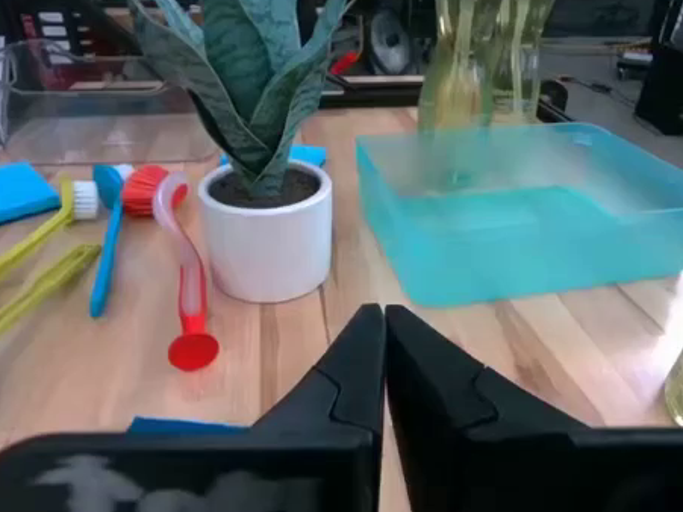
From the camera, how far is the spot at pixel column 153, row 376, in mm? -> 299 millimeters
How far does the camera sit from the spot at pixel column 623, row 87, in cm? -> 387.6 centimeters
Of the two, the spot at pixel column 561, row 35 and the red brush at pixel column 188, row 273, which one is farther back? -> The spot at pixel column 561, row 35
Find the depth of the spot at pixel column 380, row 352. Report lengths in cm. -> 8.1 centimeters
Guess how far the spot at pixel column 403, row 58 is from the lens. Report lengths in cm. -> 406.3 centimeters
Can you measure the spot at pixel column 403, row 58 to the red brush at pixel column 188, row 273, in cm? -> 411.6 centimeters
